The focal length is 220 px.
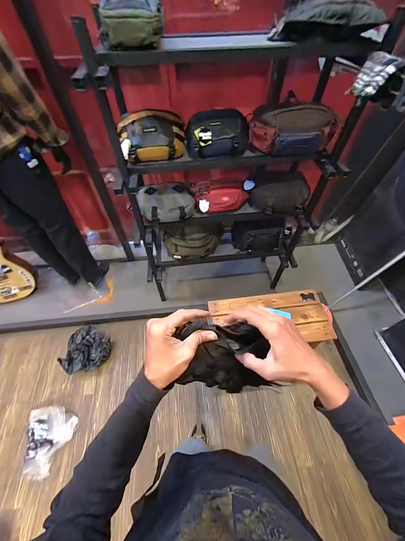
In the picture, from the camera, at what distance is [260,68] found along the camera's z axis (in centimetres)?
131.3

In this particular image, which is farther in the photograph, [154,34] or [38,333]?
[38,333]

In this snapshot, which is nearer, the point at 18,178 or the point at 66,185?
the point at 18,178

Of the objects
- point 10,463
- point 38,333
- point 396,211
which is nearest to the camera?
point 10,463

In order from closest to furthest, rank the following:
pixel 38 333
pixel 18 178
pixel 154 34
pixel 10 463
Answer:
1. pixel 154 34
2. pixel 18 178
3. pixel 10 463
4. pixel 38 333

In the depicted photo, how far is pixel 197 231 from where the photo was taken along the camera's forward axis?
1260mm

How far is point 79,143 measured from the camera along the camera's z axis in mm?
1154

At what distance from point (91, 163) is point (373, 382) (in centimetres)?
208.2

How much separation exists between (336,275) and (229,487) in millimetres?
1734

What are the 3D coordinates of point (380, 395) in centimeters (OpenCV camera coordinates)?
(104.0, 72.7, 131.0)

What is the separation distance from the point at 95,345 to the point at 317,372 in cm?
145.4

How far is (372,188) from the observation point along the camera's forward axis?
1557 millimetres

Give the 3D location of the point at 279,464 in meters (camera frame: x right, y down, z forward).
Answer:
(0.394, 0.983, 1.139)

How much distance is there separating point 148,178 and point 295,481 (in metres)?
1.84

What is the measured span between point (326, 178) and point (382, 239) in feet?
2.90

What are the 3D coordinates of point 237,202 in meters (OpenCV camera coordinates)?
(0.167, -0.327, 1.076)

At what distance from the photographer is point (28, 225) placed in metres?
1.13

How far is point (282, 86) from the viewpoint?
103.1 cm

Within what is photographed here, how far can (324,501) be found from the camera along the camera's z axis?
3.453 ft

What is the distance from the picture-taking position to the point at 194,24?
42.66 inches

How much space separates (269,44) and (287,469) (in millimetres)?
1770

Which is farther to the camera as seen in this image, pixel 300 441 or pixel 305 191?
pixel 300 441

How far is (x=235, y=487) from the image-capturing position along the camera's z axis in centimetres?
37.8
